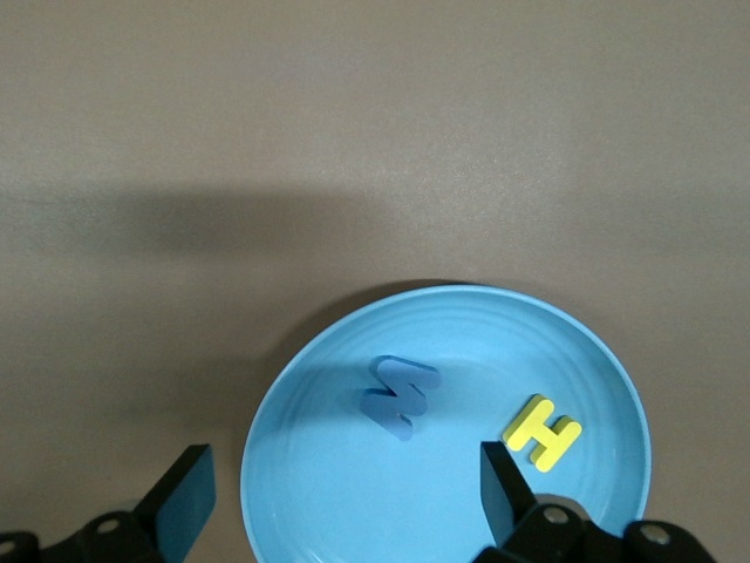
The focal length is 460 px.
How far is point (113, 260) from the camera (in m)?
0.21
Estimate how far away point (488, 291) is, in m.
0.20
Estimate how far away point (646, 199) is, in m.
0.23
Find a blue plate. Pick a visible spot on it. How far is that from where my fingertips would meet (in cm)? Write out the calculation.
Where the fingertips would meet: at (347, 448), depth ≈ 16.4 cm
Blue plate: at (339, 493), depth ≈ 23.0 cm
Ahead = object depth - fingertip depth = 23.0 - 16.4 = 6.6 cm
Right of the fingertips ≈ -0.9 cm
Down from the fingertips ≈ 4.7 cm
Total distance = sqrt(ahead^2 + right^2 + down^2) = sqrt(6.6^2 + (-0.9)^2 + 4.7^2) = 8.2 cm
